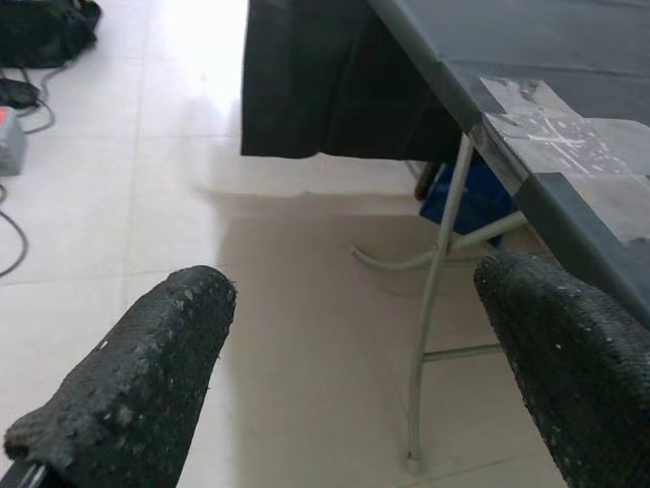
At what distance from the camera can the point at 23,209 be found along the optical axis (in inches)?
38.63

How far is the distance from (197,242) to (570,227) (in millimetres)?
921

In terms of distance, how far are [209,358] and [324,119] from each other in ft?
2.926

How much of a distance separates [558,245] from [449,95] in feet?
0.457

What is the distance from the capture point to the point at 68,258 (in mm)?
911

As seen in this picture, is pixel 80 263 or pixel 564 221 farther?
pixel 80 263

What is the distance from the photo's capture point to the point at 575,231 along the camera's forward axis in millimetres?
195

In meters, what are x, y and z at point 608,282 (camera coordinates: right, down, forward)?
(0.121, 0.015, 0.179)

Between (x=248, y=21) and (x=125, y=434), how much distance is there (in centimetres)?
83.6

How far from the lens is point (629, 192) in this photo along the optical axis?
21.7cm

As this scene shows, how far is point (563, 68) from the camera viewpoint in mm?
317

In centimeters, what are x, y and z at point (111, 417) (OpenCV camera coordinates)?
(-3.0, 2.3, 5.5)

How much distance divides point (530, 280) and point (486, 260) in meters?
0.019

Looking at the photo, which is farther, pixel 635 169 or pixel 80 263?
pixel 80 263

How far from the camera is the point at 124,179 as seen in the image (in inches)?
43.59

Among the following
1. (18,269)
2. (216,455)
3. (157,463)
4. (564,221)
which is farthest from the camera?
(18,269)

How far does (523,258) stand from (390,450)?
2.614ft

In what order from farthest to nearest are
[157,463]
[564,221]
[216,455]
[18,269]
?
[18,269]
[216,455]
[564,221]
[157,463]

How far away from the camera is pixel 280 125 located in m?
0.904

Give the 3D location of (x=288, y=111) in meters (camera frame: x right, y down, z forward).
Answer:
(-0.089, -0.289, 0.878)

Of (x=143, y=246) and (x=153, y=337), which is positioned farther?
(x=143, y=246)

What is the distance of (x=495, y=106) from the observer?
263 mm

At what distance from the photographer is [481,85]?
27.9cm
